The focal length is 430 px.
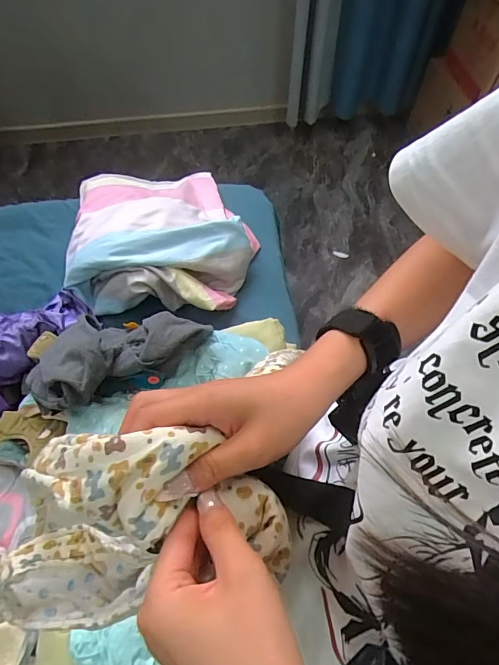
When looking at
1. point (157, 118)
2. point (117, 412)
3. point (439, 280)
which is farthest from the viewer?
point (157, 118)

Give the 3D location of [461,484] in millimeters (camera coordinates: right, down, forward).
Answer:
(103, 74, 210)

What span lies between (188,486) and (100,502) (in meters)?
0.05

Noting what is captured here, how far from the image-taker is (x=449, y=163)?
0.858 feet

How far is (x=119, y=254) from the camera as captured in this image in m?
0.84

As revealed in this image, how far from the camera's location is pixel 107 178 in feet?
3.40

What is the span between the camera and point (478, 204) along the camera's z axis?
0.26m

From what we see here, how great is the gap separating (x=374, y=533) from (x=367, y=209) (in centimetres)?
165.9

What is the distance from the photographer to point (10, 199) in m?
1.69

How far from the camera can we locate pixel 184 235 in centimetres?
87.0

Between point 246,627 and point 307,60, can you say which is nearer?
point 246,627

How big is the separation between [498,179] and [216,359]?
0.50 meters

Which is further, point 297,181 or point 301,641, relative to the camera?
point 297,181

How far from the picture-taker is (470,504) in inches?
8.18

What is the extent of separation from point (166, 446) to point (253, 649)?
0.337 feet

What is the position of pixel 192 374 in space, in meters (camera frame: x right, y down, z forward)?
(-0.091, 0.066, 0.685)

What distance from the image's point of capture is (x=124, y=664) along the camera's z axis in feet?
1.83

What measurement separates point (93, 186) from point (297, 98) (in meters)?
1.06

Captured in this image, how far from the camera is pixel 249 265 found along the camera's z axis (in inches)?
38.31

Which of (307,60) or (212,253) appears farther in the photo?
(307,60)

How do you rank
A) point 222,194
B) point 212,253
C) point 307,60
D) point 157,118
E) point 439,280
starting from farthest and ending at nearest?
point 157,118, point 307,60, point 222,194, point 212,253, point 439,280

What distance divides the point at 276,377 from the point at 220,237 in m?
0.66

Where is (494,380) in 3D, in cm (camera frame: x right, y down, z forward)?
(10.7, 2.1, 18.9)
